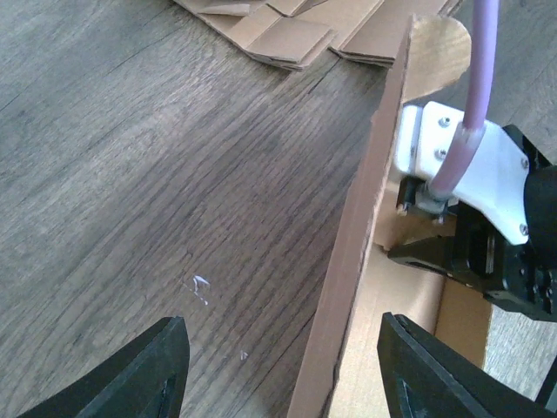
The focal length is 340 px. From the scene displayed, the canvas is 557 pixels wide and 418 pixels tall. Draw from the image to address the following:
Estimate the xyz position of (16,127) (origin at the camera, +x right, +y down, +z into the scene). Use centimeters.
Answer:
(-21.6, -6.9, 27.5)

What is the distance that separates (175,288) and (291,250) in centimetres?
9.4

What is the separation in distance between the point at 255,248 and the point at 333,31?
202 millimetres

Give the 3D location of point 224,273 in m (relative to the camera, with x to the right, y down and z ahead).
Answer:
(-0.044, 0.047, 0.263)

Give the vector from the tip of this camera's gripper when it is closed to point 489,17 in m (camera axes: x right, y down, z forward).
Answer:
(0.066, -0.097, 0.014)

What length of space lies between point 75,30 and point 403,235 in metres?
0.34

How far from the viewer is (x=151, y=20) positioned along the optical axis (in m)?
0.32

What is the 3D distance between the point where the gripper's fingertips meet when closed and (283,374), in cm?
17.5

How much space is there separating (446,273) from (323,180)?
0.12 meters

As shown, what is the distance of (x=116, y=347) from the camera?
241 mm

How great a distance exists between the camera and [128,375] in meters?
0.06

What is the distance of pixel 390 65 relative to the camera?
31.2 centimetres

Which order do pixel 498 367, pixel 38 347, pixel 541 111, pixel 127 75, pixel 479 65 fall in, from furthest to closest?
pixel 541 111, pixel 127 75, pixel 498 367, pixel 38 347, pixel 479 65

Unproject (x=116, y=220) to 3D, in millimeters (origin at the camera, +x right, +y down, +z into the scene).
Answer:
(-129, 7, 264)

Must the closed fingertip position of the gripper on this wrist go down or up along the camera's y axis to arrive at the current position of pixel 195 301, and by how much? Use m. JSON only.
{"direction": "down", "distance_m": 0.032}

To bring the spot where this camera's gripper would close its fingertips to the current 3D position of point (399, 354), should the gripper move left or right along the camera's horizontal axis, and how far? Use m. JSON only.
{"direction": "right", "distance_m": 0.027}

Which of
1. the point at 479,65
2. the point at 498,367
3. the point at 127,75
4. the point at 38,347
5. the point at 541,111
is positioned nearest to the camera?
the point at 479,65

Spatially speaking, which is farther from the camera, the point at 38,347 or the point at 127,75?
the point at 127,75

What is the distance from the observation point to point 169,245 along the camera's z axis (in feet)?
0.87

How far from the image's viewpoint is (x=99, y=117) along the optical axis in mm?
285

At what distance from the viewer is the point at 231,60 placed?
31.3 cm

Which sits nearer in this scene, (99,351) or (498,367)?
(99,351)

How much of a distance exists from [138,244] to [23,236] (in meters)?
0.08

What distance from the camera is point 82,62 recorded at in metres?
0.30

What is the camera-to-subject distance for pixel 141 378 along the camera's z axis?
0.218 feet

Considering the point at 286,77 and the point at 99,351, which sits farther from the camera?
the point at 286,77

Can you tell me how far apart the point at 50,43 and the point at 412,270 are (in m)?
0.37
